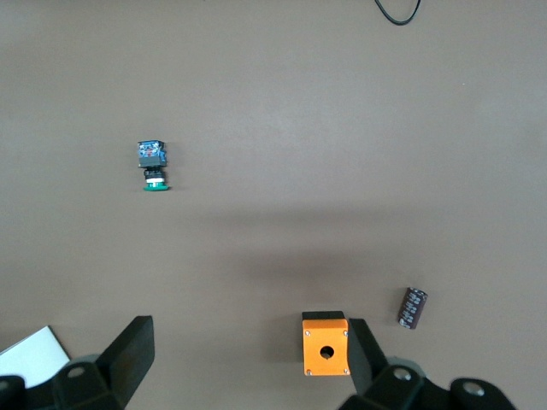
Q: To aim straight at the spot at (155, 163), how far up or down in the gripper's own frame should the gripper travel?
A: Up by 8.5 centimetres.
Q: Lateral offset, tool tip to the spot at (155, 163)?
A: Left by 17.4 centimetres.
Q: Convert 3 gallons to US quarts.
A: 12 quarts
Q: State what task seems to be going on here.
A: A gripper seems to be positioned over a few small parts on a surface, perhaps to pick one up.
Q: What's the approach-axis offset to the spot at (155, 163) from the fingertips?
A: 36.7 centimetres.
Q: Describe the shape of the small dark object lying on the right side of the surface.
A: It is a short cylinder.
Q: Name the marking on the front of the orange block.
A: A dark round hole in the middle
